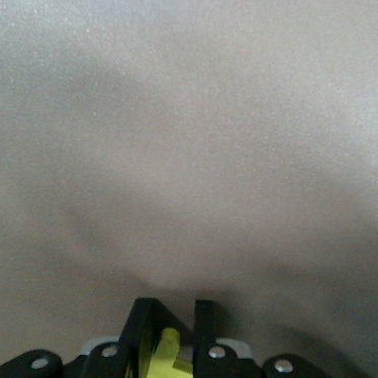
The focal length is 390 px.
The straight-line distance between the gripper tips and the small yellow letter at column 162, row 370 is 23 millimetres.
